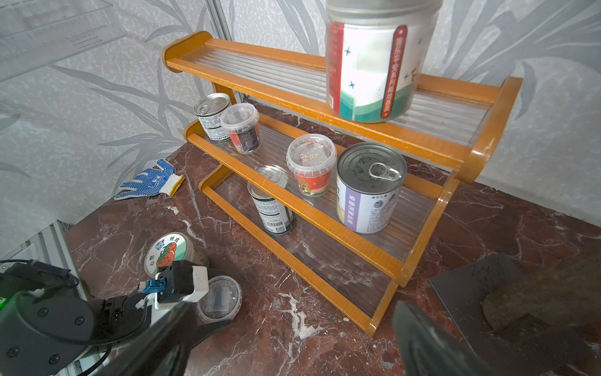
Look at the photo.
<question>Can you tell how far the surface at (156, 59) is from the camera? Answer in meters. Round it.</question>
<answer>From where the picture was taken, the surface at (156, 59) is about 0.65 m away.</answer>
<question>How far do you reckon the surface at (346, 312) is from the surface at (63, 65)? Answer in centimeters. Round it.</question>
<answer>A straight line from the surface at (346, 312) to the surface at (63, 65) would be 82 cm long.</answer>
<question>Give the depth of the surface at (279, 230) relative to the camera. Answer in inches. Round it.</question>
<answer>Looking through the camera, the surface at (279, 230) is about 17 in away.</answer>
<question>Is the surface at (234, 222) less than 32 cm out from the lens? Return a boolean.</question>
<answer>False</answer>
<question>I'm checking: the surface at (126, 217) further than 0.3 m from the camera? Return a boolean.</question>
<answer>True</answer>
